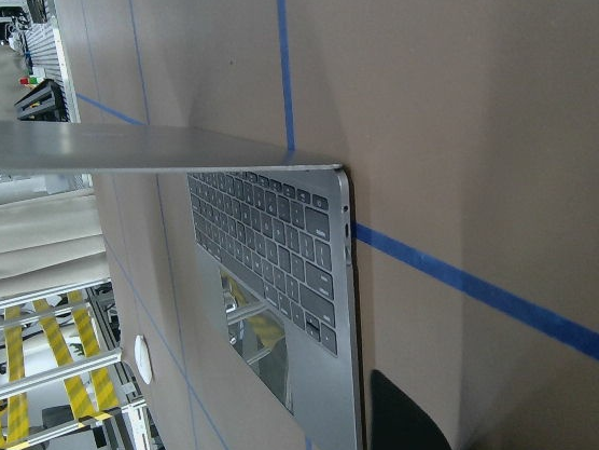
<question>I need to know which of the point at (130, 313) and the point at (300, 7) is farther from the camera.</question>
<answer>point at (130, 313)</answer>
<question>the depth at the point at (70, 37) in cm? Number only.</question>
<answer>104.1</answer>
<question>Estimate the camera's range to the point at (332, 248). [cm] Number only.</question>
<answer>28.6</answer>
<question>Range to the point at (408, 85) in cm? Number only.</question>
<answer>21.2</answer>
